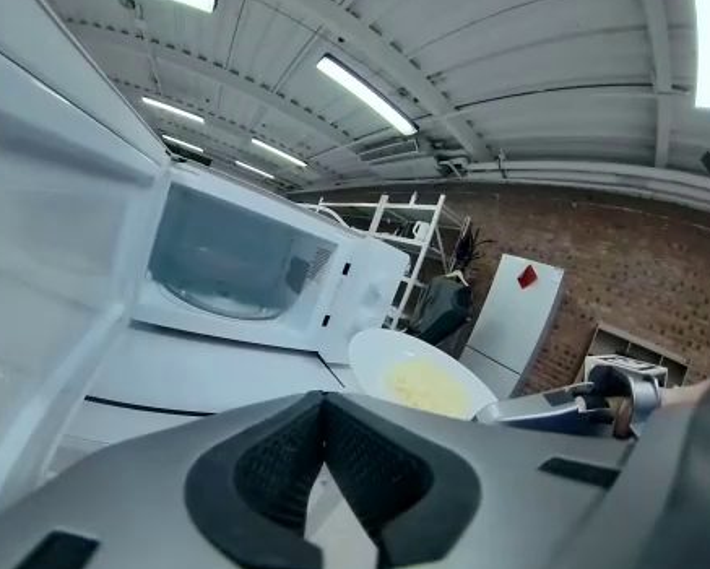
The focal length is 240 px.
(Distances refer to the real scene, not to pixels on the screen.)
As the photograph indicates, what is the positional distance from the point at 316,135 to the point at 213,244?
3.846 meters

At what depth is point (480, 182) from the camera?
2.832 m

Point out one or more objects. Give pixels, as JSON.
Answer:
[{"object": "plate", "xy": [423, 384]}]

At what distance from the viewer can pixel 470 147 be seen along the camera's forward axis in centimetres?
249.5

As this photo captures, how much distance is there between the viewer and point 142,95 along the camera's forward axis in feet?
8.619

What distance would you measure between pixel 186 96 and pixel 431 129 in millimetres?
3970

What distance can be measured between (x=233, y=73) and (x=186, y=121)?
5.366 ft

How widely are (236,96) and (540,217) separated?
4.266 m

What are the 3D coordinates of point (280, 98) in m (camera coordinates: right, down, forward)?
(-0.991, -2.663, 2.864)

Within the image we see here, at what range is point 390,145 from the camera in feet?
10.139

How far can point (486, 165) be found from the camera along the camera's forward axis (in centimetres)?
252.7

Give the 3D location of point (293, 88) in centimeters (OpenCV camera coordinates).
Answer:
(-73.4, -257.1, 261.3)

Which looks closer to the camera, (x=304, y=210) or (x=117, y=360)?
(x=117, y=360)

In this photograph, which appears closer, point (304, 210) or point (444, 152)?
point (304, 210)

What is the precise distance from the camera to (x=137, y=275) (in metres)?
0.247

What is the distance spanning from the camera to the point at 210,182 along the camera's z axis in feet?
0.908

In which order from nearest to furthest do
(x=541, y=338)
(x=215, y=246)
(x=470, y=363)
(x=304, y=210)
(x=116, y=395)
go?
1. (x=116, y=395)
2. (x=304, y=210)
3. (x=215, y=246)
4. (x=541, y=338)
5. (x=470, y=363)

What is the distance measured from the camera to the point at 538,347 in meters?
1.657
